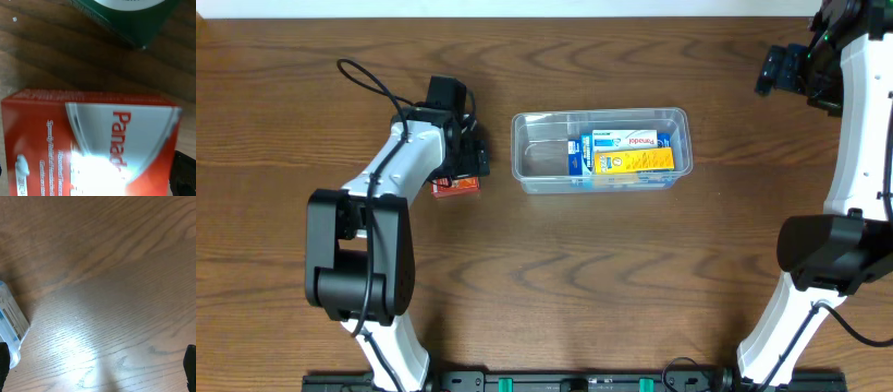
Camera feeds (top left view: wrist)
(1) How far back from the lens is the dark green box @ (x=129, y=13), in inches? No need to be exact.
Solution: around 3 in
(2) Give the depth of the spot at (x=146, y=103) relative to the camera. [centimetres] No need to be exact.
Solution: around 9 cm
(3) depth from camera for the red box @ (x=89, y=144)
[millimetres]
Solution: around 87 mm
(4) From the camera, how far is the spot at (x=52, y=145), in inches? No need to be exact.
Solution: around 3 in
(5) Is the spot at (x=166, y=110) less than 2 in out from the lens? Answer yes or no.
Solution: no
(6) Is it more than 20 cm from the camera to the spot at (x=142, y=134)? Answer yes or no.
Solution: no
